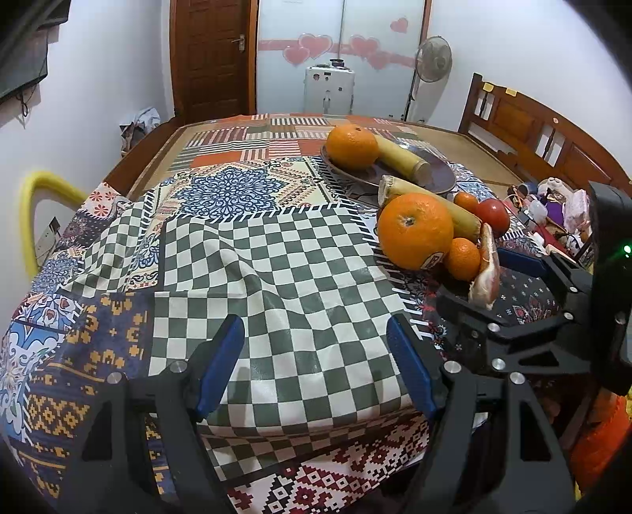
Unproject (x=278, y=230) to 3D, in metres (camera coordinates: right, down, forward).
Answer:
(-0.036, -0.023, 0.225)

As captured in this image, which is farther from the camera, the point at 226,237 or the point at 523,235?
the point at 523,235

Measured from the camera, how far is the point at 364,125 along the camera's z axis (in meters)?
1.131

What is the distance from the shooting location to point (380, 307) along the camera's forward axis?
17.1cm

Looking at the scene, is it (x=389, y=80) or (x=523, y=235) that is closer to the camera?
(x=523, y=235)

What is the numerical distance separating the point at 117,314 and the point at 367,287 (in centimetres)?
20.1

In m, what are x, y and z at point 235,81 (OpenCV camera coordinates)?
(-0.858, -1.829, 1.975)

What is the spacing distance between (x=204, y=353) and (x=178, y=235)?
157 mm

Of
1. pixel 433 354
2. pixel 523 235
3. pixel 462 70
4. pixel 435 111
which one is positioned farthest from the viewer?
pixel 435 111

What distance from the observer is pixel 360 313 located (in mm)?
167

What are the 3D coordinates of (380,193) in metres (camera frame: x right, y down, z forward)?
(0.064, -0.062, 0.234)

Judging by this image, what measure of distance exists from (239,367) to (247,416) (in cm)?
3.2

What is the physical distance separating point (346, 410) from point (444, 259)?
0.458ft

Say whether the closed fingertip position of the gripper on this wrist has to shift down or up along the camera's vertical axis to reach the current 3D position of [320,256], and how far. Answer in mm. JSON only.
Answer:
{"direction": "up", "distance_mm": 34}

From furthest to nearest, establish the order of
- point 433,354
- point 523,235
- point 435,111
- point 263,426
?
point 435,111, point 523,235, point 263,426, point 433,354

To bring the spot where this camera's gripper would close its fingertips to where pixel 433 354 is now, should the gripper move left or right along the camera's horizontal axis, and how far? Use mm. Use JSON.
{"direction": "right", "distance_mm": 45}

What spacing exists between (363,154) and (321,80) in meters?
1.621

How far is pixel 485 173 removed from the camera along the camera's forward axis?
3.027 ft

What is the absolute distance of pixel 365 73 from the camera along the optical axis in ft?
5.558

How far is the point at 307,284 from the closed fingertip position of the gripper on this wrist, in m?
0.055

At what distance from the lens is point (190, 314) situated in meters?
0.152

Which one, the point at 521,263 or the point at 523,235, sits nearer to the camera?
the point at 521,263

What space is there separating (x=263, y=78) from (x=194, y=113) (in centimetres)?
105.5

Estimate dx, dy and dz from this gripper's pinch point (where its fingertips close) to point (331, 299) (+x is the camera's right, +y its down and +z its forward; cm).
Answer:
(1.0, -0.2, 4.3)

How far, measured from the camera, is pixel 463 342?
5.80 inches

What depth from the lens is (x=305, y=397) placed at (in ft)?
0.400

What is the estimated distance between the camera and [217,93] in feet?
6.661
